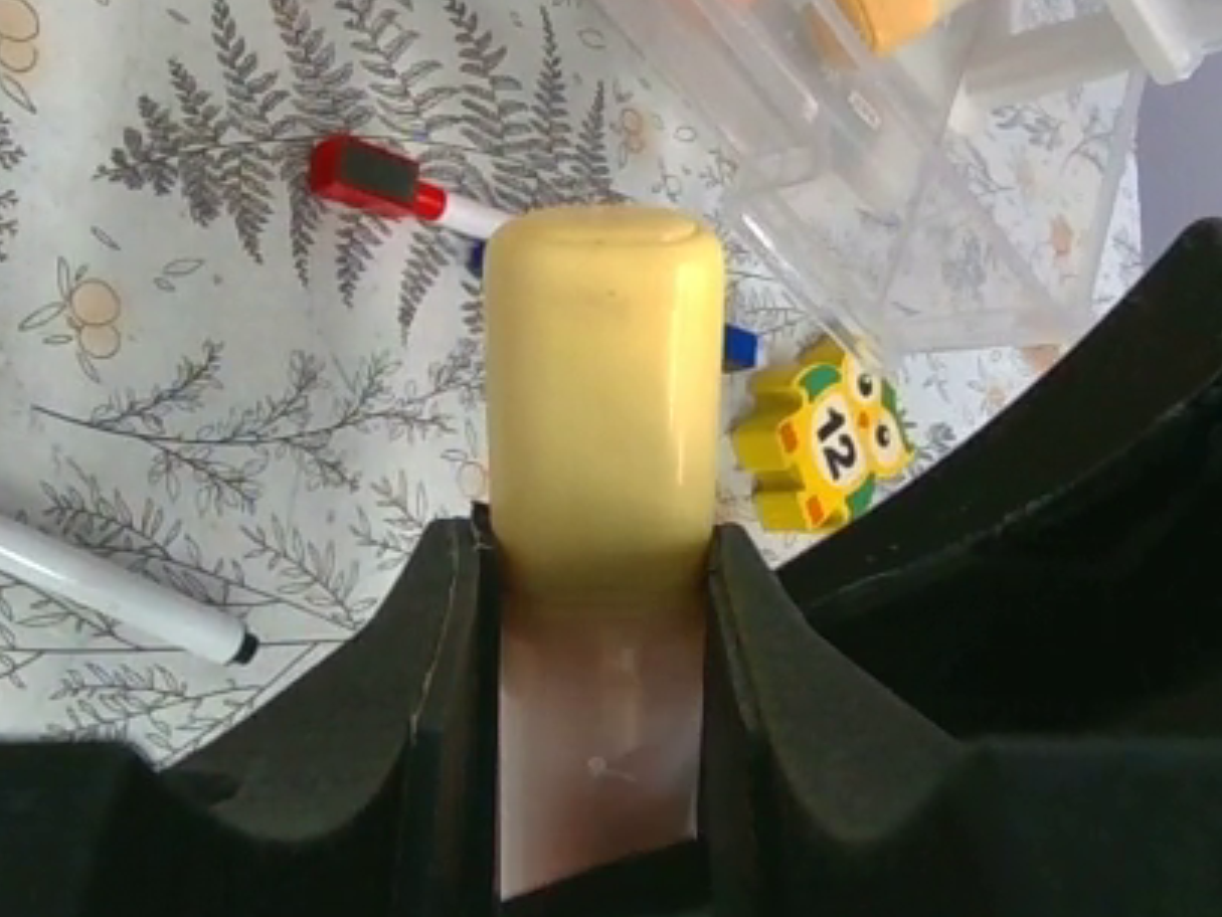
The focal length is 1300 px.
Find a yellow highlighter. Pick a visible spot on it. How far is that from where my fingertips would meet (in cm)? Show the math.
Where the fingertips would meet: pixel (605, 536), depth ≈ 14.9 cm
Yellow highlighter: pixel (604, 276), depth ≈ 12.4 cm
Ahead = object depth - fingertip depth = 12.4 - 14.9 = -2.5 cm
Right of the fingertips ≈ 0.0 cm
Down from the fingertips ≈ -2.8 cm
Total distance = sqrt(ahead^2 + right^2 + down^2) = sqrt((-2.5)^2 + 0.0^2 + (-2.8)^2) = 3.8 cm
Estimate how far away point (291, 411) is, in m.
0.298
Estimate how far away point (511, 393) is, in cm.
12.8
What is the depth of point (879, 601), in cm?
15.5
